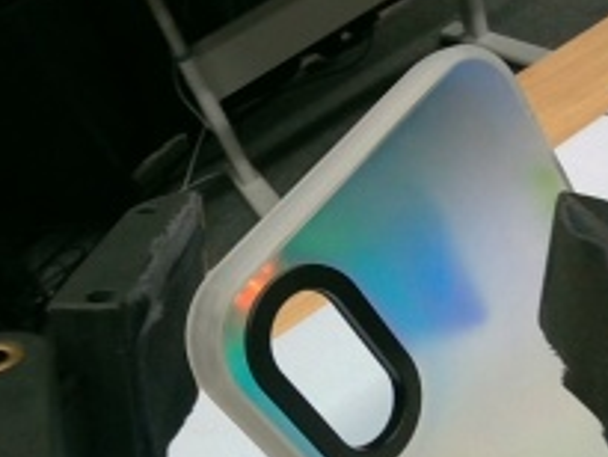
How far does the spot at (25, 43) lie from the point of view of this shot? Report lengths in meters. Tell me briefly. Estimated at 1.35 meters.
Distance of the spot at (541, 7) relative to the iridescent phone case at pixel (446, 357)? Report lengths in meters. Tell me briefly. About 1.84 meters, straight-line.
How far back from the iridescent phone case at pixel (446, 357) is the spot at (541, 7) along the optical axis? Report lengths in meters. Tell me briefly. Just about 1.62 meters.
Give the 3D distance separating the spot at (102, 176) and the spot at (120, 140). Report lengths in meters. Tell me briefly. Just about 0.09 meters.
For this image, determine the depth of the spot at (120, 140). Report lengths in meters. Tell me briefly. 1.53 meters, roughly.
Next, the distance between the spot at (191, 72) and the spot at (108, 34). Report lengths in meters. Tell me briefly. About 0.21 meters.
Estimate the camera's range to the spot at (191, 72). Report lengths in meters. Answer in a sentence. It's about 1.46 meters away.
